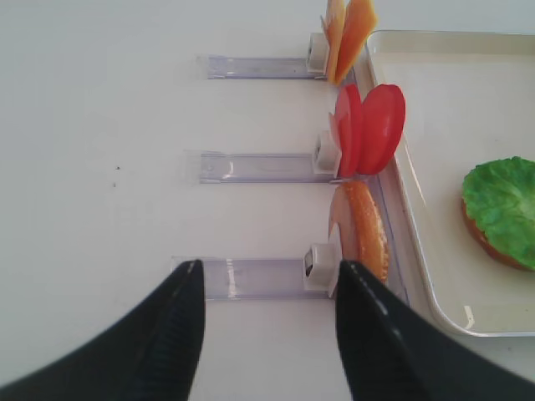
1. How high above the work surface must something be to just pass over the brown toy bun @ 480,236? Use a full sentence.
Measured up from the work surface, the highest point of the brown toy bun @ 480,236 is at 0.7 in.
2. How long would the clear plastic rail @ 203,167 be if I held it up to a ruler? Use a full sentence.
End to end, the clear plastic rail @ 203,167 spans about 4.8 in.
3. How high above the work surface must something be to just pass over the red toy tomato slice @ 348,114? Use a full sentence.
The top of the red toy tomato slice @ 348,114 is 3.2 in above the work surface.
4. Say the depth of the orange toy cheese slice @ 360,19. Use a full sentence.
From where the picture was taken, the orange toy cheese slice @ 360,19 is about 16.0 in away.
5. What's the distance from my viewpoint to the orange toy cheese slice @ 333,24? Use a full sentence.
From where the picture was taken, the orange toy cheese slice @ 333,24 is about 16.8 in away.
